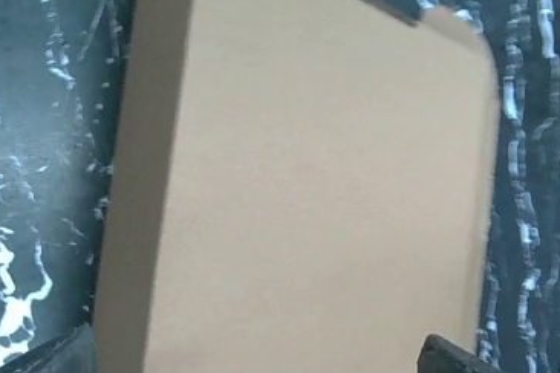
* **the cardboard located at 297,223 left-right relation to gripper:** Right
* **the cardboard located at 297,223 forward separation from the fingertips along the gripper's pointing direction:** 9.8 cm
